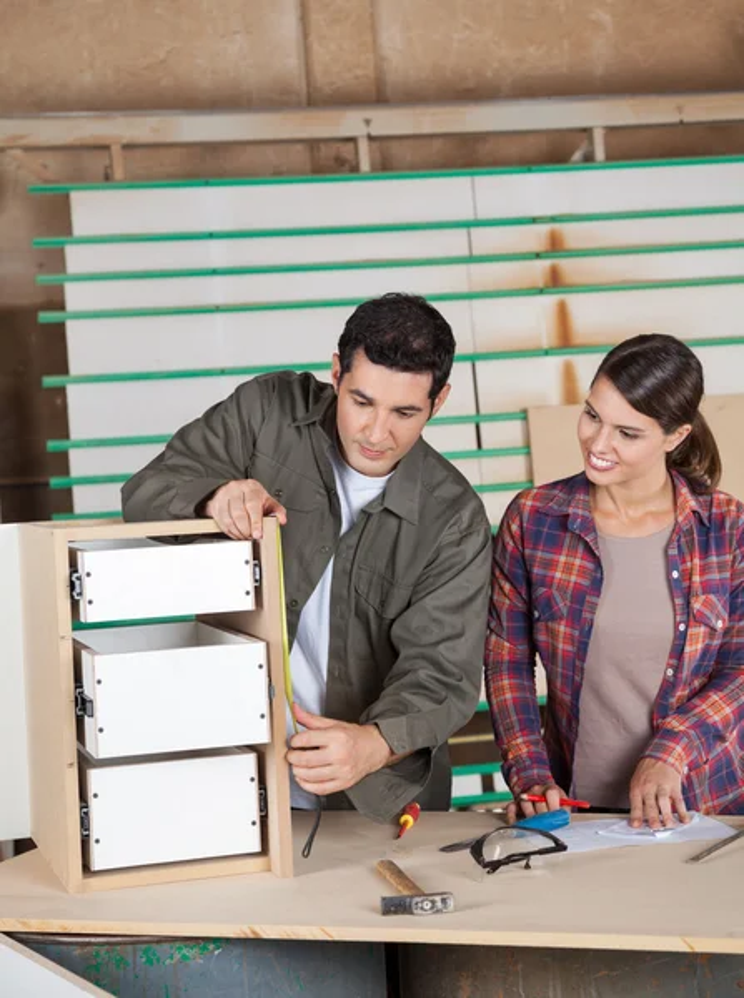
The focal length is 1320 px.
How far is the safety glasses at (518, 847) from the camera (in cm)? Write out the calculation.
Edges: (471, 856), (563, 841)
True size parallel to the image plane ≈ 13.5 cm
Size in pixels = √((563 − 471)² + (856 − 841)²) = 93 px
Distance = focal length × true size ÷ size in pixels = 1320 × 13.5 ÷ 93 = 191.6 cm
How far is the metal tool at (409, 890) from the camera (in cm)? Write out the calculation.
Edges: (380, 901), (453, 900)
True size parallel to the image plane ≈ 9.4 cm
Size in pixels = √((453 − 380)² + (901 − 900)²) = 73 px
Distance = focal length × true size ÷ size in pixels = 1320 × 9.4 ÷ 73 = 170.0 cm
